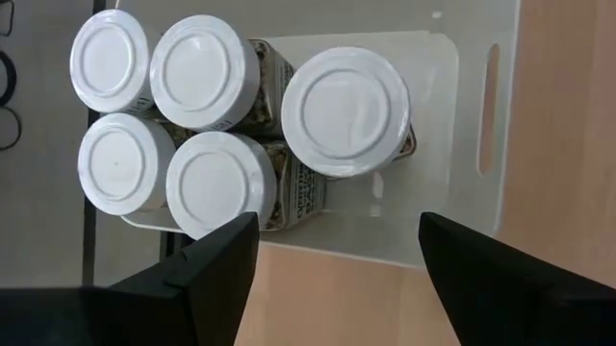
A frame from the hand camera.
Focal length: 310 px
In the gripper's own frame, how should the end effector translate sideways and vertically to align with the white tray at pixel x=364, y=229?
2.6cm right, 5.1cm down
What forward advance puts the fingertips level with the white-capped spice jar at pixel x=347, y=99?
approx. 0.8cm
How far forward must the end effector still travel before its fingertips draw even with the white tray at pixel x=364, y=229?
approx. 9.1cm
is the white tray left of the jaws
no
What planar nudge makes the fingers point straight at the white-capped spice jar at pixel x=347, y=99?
0.2cm right, 4.4cm up
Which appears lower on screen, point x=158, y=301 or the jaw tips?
point x=158, y=301
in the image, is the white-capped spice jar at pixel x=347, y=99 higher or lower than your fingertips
higher
